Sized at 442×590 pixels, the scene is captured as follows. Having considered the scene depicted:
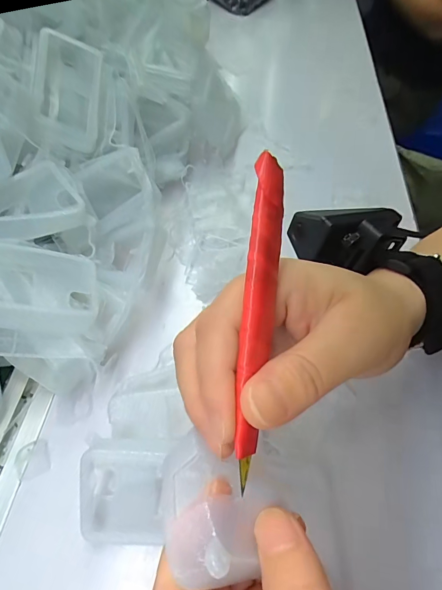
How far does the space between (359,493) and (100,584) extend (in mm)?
167

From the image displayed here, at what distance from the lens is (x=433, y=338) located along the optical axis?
194 mm

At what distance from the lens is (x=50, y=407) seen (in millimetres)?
270

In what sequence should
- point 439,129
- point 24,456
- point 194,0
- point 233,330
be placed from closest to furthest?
point 233,330
point 24,456
point 194,0
point 439,129

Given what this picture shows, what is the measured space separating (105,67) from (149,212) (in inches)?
6.80

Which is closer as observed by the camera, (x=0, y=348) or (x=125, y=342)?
(x=0, y=348)

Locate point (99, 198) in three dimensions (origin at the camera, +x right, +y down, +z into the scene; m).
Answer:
(-0.104, -0.083, 0.320)

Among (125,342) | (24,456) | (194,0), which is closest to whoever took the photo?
(24,456)

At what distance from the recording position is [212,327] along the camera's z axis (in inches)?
5.15

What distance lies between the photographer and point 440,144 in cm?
116.9

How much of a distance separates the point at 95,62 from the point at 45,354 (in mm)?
280

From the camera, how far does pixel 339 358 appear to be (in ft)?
0.424

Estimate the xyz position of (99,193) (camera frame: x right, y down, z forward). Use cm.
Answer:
(-10.4, -8.7, 32.0)

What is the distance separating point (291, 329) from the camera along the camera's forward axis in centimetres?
15.0

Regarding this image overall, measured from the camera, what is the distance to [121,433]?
0.229m

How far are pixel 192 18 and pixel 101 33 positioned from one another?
0.483 ft

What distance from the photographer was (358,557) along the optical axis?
0.229 m

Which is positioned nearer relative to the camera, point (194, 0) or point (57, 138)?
point (57, 138)

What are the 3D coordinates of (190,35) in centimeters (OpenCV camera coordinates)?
(-3.8, -33.1, 47.5)

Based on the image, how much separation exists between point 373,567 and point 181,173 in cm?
36.6

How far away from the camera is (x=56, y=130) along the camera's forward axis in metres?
0.313

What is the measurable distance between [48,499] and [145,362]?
107 mm

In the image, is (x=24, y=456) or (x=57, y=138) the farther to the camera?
(x=57, y=138)
